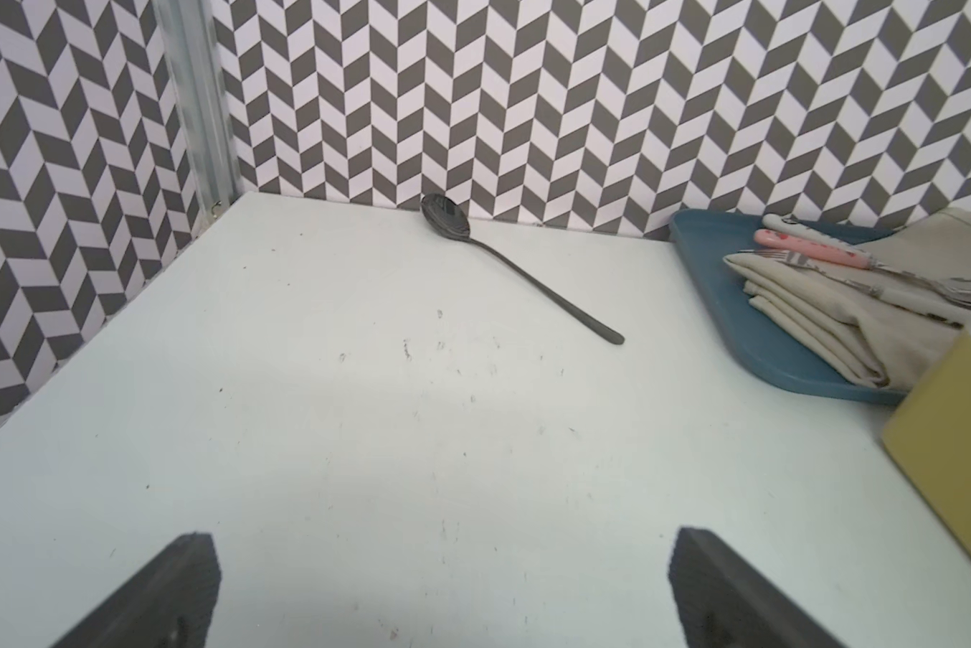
Input: Work out how far the gripper fingertips are from the tray seen at (711, 256).
Output: approx 15.4 inches
